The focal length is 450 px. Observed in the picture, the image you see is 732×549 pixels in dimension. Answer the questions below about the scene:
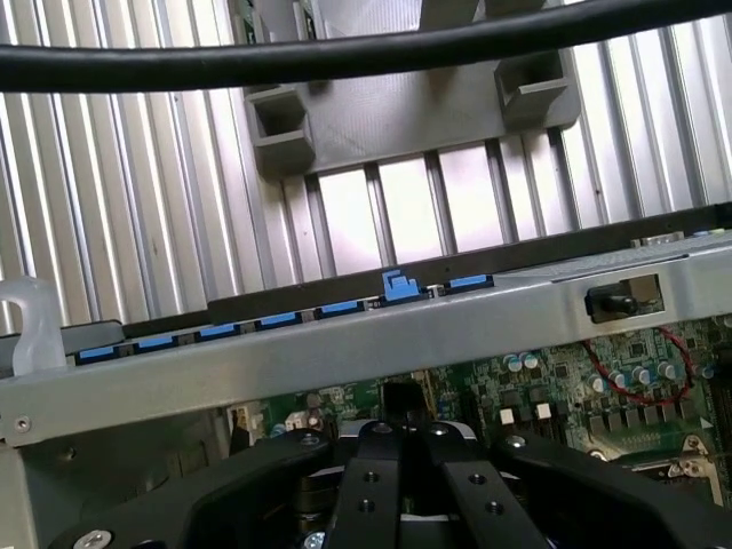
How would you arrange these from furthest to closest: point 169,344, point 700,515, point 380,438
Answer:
point 169,344 > point 380,438 > point 700,515

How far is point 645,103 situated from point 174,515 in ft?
1.094

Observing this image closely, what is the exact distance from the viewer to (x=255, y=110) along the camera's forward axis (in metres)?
0.251

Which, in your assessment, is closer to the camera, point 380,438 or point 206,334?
point 380,438

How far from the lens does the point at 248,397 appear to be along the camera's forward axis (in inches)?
4.67

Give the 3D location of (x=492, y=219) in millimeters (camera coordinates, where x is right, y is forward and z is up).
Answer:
(81, 287, 39)

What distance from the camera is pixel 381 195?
290 millimetres

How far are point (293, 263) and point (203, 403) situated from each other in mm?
178

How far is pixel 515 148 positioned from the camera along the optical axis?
28.7 centimetres

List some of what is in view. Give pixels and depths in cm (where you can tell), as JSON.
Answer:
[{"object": "case wall", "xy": [343, 343], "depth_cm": 11.7}, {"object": "green board", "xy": [572, 389], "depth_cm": 26.3}, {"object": "black cable", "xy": [343, 52]}]

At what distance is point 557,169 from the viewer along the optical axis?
286 millimetres

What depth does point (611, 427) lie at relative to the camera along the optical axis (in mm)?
256

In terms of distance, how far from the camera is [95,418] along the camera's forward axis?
120 millimetres

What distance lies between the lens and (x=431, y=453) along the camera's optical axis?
103mm

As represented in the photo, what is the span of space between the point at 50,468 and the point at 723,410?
1.071ft

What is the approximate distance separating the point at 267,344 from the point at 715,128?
0.317 meters

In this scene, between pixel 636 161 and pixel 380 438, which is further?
pixel 636 161

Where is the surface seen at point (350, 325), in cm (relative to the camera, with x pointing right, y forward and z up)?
(-0.4, 11.8, -1.2)
